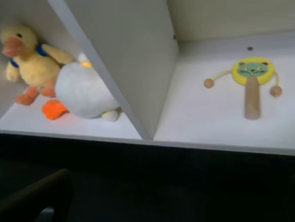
**How far is the rattle drum seen at (253, 76) in front of your fingers, counting only the direction they point? (Unit: cm) Roughly is fine. Just the number.**
17

**Does reaching the rattle drum seen at (253, 76) mean moving the hand left or right?**
right

